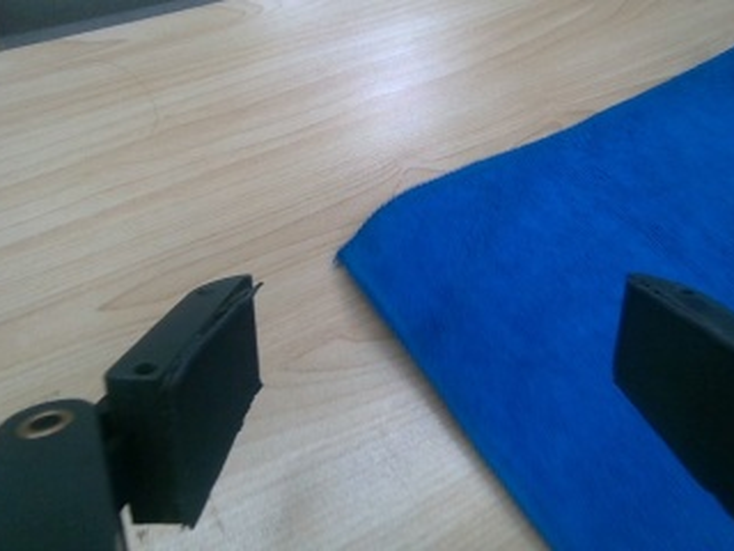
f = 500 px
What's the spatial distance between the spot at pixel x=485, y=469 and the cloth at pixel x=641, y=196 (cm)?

Close to 15.2 centimeters.

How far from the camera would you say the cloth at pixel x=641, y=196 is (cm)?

22.9 centimeters from the camera.

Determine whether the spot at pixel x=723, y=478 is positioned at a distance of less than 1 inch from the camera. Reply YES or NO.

NO

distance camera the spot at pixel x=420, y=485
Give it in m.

The camera is 0.156 meters from the spot at pixel x=420, y=485.

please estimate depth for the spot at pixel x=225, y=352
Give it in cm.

Depth: 8.2 centimeters.

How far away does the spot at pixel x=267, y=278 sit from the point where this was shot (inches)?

That's 7.8 inches.

